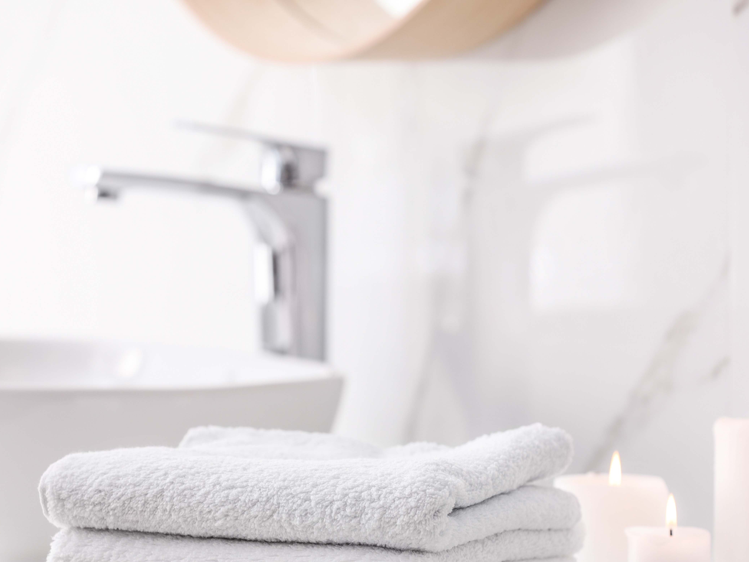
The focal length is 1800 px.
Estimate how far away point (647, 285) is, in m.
1.323
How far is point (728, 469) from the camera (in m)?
1.085
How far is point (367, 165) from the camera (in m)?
1.600
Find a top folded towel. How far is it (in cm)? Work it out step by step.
Pixel: (317, 490)
Edge pixels: (39, 490), (567, 493)
Size in pixels = sqrt((567 - 39)^2 + (493 - 490)^2) = 528 px
Actual size: about 27.8 cm
Depth = focal length * actual size / size in pixels = 1800 * 27.8 / 528 = 94.8 cm
